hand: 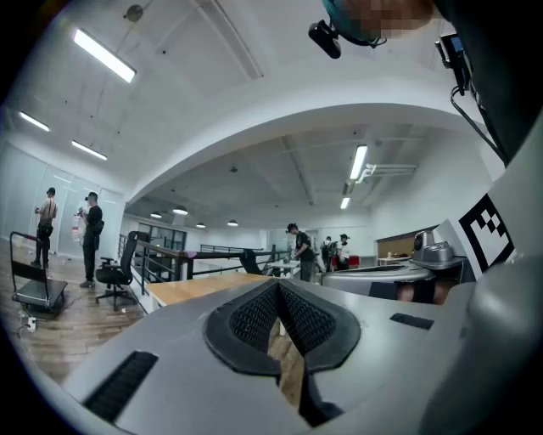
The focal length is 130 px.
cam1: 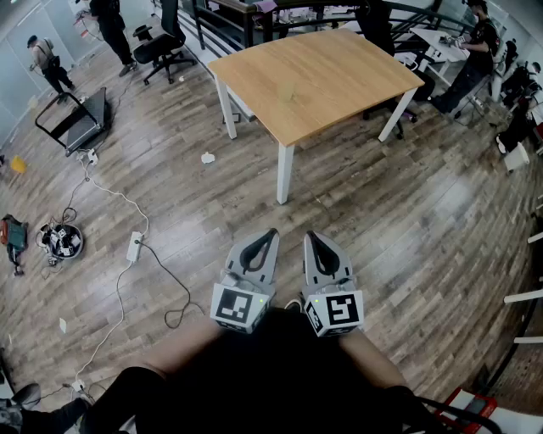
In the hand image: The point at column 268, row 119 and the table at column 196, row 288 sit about 1.59 metres from each other.
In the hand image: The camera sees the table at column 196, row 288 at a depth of 0.88 metres.
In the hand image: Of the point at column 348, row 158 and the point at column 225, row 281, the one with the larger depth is the point at column 348, row 158.
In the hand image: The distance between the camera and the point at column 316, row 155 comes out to 3.10 metres.
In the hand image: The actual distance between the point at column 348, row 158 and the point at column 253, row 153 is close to 2.54 metres.
